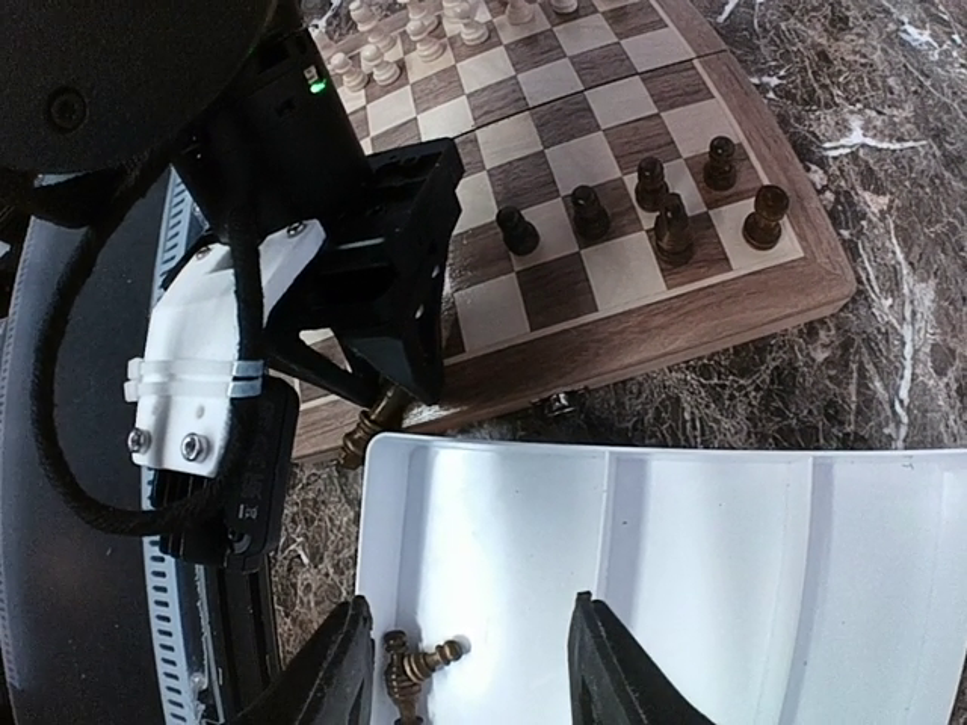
Give the lateral move that would center the gripper on the dark pawn at <522, 237>. Measure in cm. Tell me briefly.

Looks like 2.2 cm right.

How far away is the board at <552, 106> from the hand's fingertips? Measure in cm. Tell me briefly.

Around 24.1 cm, I'd say.

Compute the distance along the gripper's forward axis from the finger tips to the dark pawn at <522, 237>. Measure in cm. Tell me briefly.

Around 16.3 cm forward.

